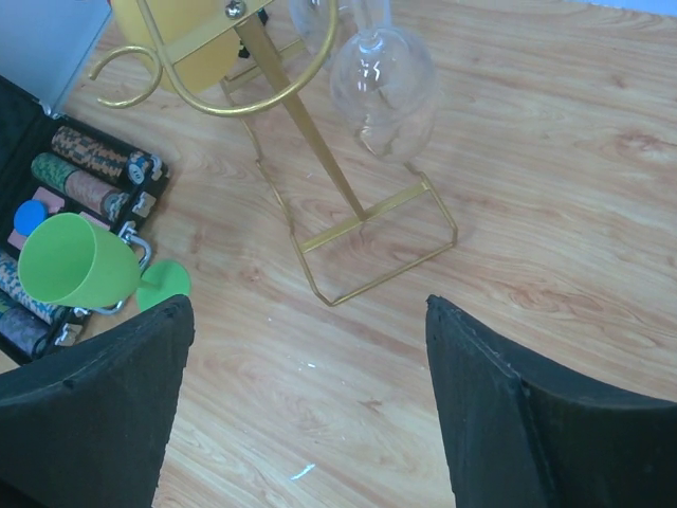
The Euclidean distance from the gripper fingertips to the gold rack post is 13.1 centimeters.
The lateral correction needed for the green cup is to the left.
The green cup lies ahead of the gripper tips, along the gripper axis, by 17.4 centimeters.
